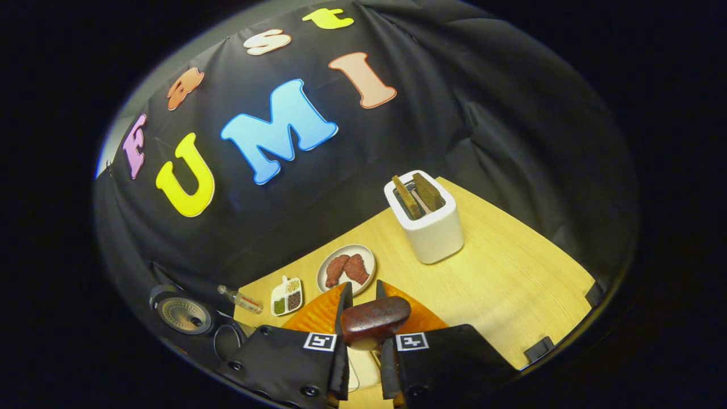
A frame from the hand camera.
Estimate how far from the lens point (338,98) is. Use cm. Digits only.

53.0

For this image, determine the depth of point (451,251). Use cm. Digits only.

38.7

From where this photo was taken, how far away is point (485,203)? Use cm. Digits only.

47.4

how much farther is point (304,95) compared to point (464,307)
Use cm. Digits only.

20.6

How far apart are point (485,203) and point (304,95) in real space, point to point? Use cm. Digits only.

72.2

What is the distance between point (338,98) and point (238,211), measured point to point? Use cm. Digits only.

60.6

